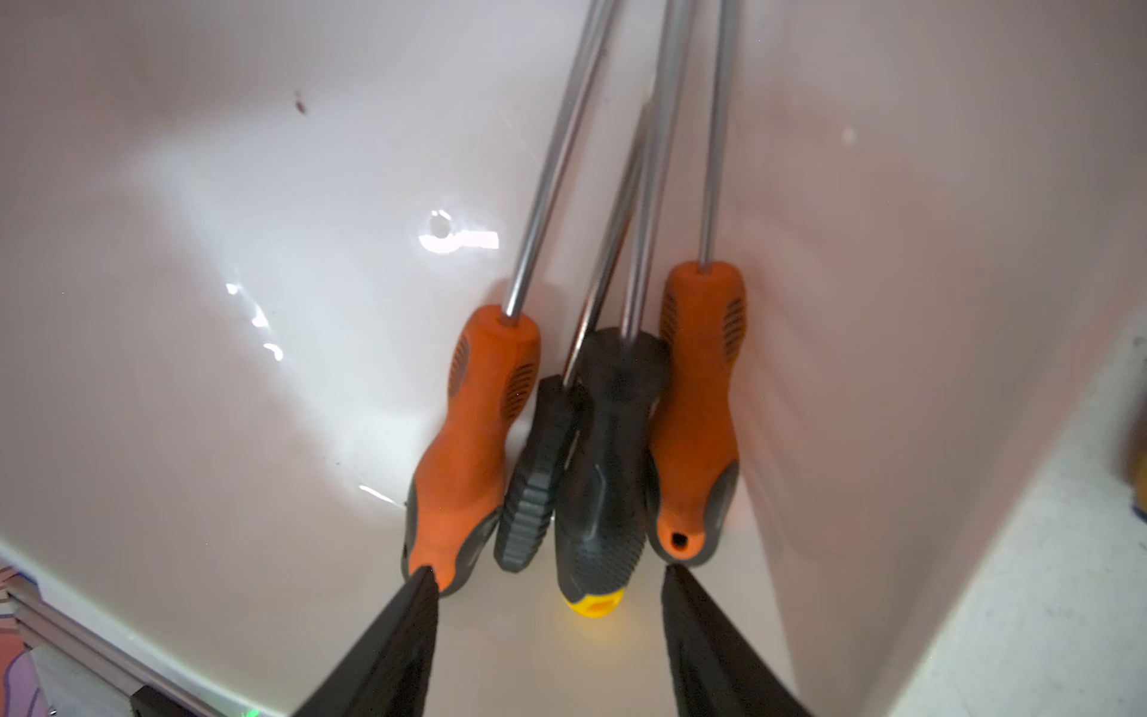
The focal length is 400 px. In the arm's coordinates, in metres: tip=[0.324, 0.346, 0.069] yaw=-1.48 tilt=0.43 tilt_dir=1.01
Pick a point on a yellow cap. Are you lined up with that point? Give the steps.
Yellow cap: at (597, 605)
Going straight down, the gripper lands at: (584, 540)
Offset right in the picture ≈ 0.003 m
Offset up in the picture ≈ -0.023 m
Picture right, in the arm's axes = (cos(yaw), sin(yaw)) = (cos(-1.48), sin(-1.48)) = (0.091, -0.996)
Picture up, in the arm's axes = (-sin(yaw), cos(yaw)) = (0.996, 0.091)
Move = offset right · picture right + offset up · picture up = 0.003 · (0.091, -0.996) + (-0.023) · (0.996, 0.091) = (-0.023, -0.005) m
Goal = tip + move = (0.324, 0.346) + (-0.023, -0.005) = (0.301, 0.341) m
Length of the move = √((-0.023)² + (-0.005)²) = 0.024 m
Lined up (within 0.02 m)? 0.024 ≥ 0.02, so no
